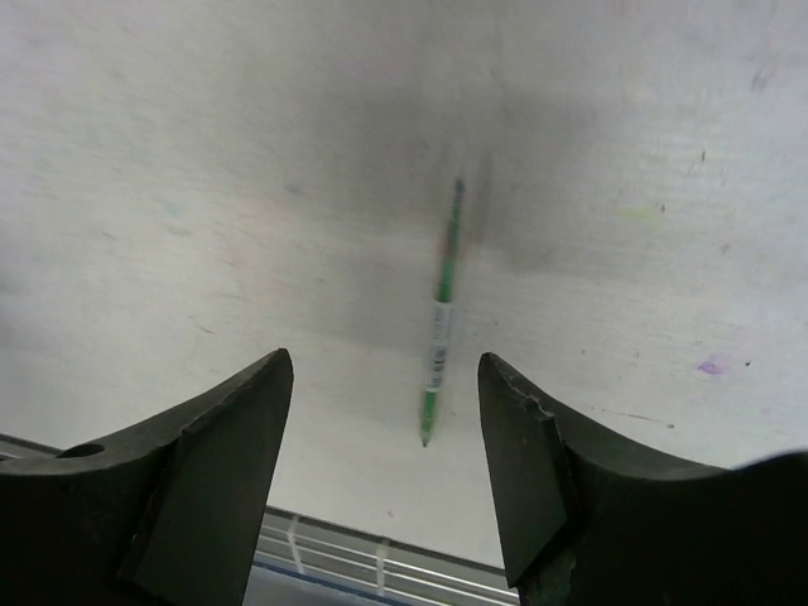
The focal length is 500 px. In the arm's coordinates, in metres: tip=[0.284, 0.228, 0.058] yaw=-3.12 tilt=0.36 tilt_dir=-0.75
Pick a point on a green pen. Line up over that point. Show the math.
Green pen: pixel (439, 316)
Spot straight below the gripper: (420, 281)
Offset right in the image ≈ 0.008 m
Offset up in the image ≈ -0.015 m
Image right, in the arm's axes = (cos(yaw), sin(yaw)) = (cos(-3.12), sin(-3.12)) = (-1.000, -0.022)
Image up, in the arm's axes = (-sin(yaw), cos(yaw)) = (0.022, -1.000)
Move = offset right · image right + offset up · image up = 0.008 · (-1.000, -0.022) + (-0.015) · (0.022, -1.000) = (-0.008, 0.015) m
Target = tip + move = (0.284, 0.228) + (-0.008, 0.015) = (0.276, 0.243) m
Distance to move = √((-0.008)² + 0.015²) = 0.017 m
Lined up to begin with (within 0.02 m)? 0.017 < 0.02, so yes
